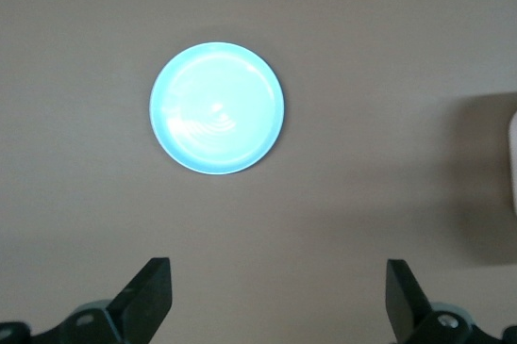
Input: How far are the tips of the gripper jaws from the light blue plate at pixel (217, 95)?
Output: I'd put it at 39.9 cm.
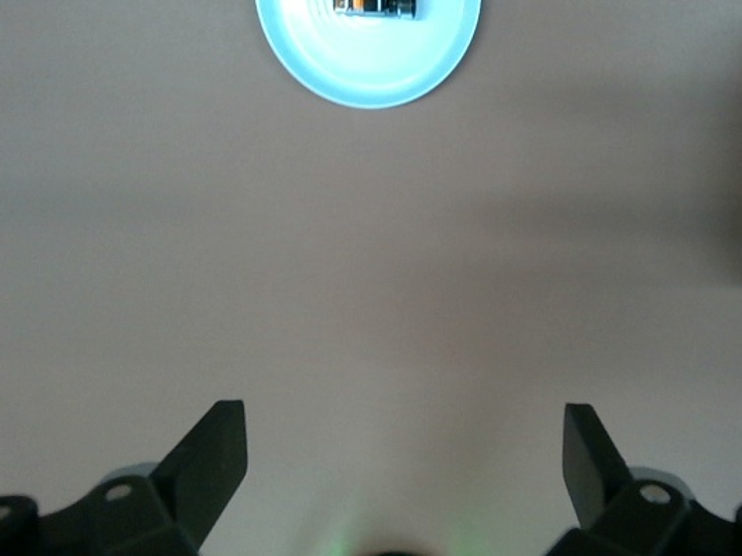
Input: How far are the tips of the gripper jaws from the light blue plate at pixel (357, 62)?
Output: I'd put it at 37.6 cm.
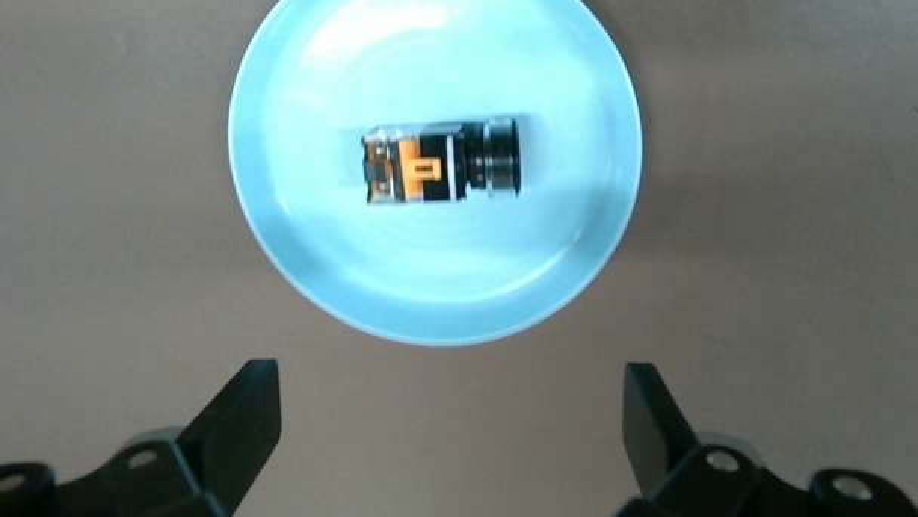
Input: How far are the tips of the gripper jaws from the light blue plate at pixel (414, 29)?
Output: I'd put it at 16.1 cm.
